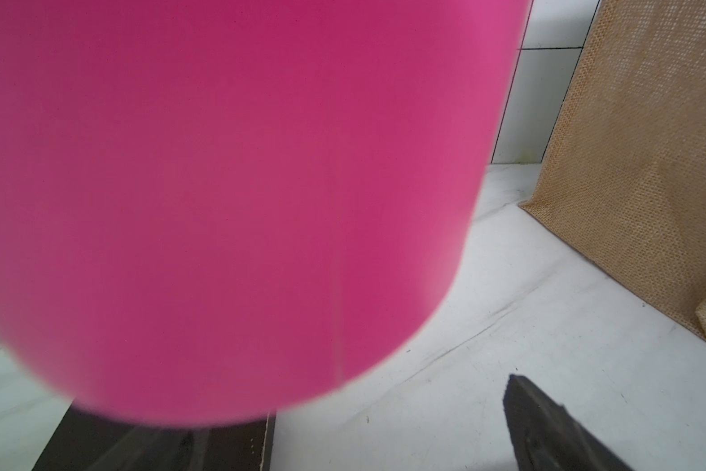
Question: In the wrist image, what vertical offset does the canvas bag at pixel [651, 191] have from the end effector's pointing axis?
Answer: 0.1 inches up

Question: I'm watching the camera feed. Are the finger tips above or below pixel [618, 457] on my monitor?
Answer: above

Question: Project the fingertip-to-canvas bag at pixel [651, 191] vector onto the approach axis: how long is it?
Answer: 5.8 inches

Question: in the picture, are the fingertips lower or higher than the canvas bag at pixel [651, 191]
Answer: lower

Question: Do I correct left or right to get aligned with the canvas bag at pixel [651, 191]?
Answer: right

